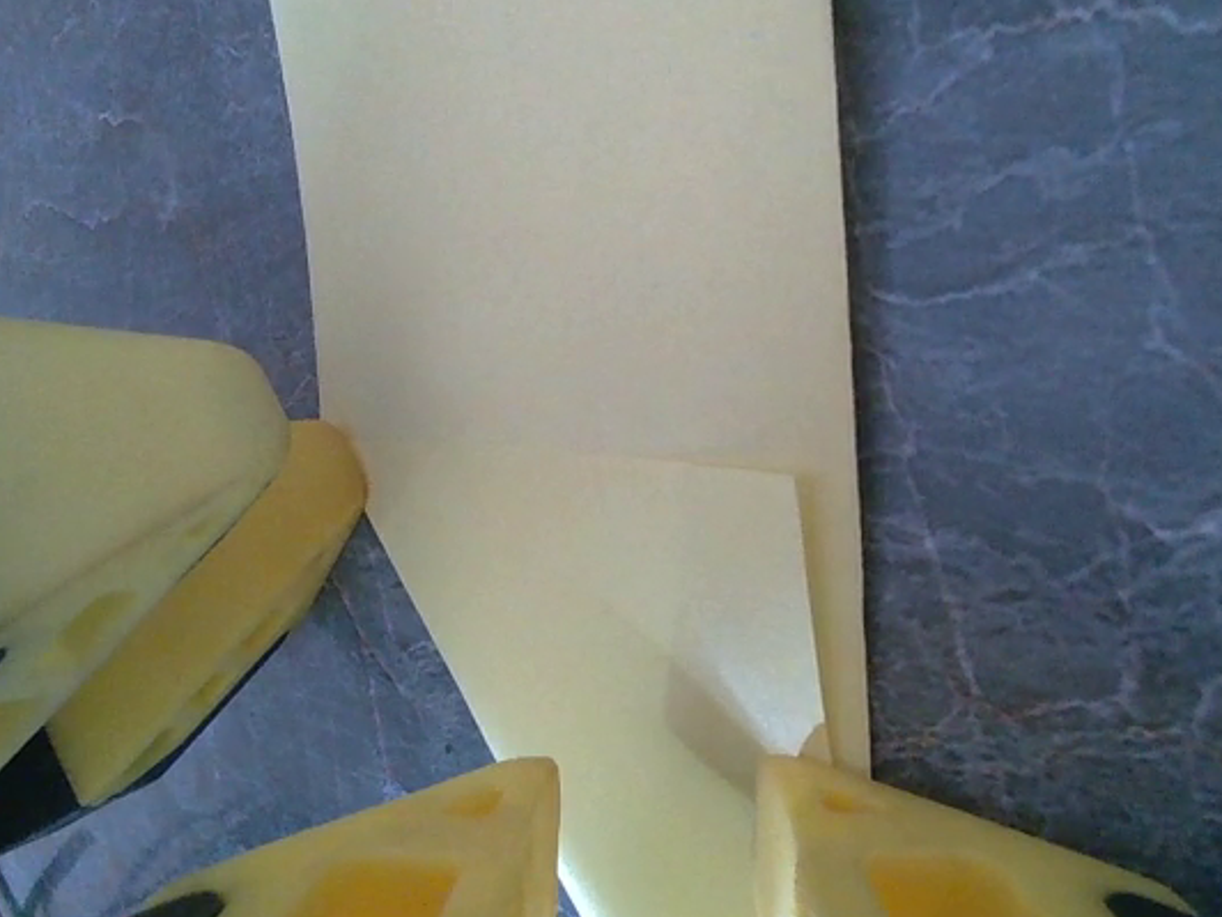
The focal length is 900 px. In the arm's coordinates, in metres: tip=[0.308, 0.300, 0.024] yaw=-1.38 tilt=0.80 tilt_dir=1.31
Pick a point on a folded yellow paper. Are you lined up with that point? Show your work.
Folded yellow paper: at (584, 219)
Spot straight below the gripper: (705, 775)
Offset right in the picture: about -0.018 m
Offset up in the picture: about 0.060 m
Picture right, in the arm's axes = (cos(yaw), sin(yaw)) = (cos(-1.38), sin(-1.38)) = (0.190, -0.982)
Picture up, in the arm's axes = (-sin(yaw), cos(yaw)) = (0.982, 0.190)
Move = offset right * picture right + offset up * picture up = -0.018 * (0.190, -0.982) + 0.060 * (0.982, 0.190) = (0.056, 0.029) m
New position = tip + move = (0.308, 0.300) + (0.056, 0.029) = (0.364, 0.329) m
Distance to move = sqrt(0.056^2 + 0.029^2) = 0.063 m
Lined up (within 0.02 m)? 0.063 >= 0.02, so no
